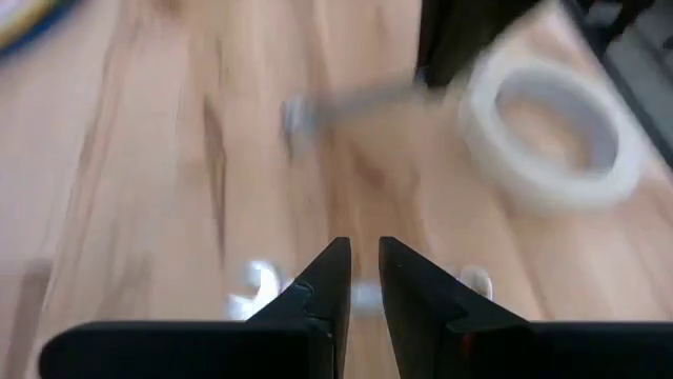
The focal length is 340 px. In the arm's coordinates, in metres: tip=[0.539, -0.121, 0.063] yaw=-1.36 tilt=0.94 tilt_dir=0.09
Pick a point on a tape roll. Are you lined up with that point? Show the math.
Tape roll: pixel (550, 187)
Spot straight below the gripper: (341, 302)
Offset right in the image ≈ 0.113 m
Offset up in the image ≈ 0.061 m
Image right, in the arm's axes = (cos(yaw), sin(yaw)) = (cos(-1.36), sin(-1.36)) = (0.209, -0.978)
Image up, in the arm's axes = (-sin(yaw), cos(yaw)) = (0.978, 0.209)
Move = offset right × image right + offset up × image up = 0.113 × (0.209, -0.978) + 0.061 × (0.978, 0.209) = (0.083, -0.098) m
New position = tip + move = (0.539, -0.121) + (0.083, -0.098) = (0.622, -0.219) m
Length of the move = √(0.083² + (-0.098)²) = 0.128 m
Lined up (within 0.02 m)? 0.128 ≥ 0.02, so no
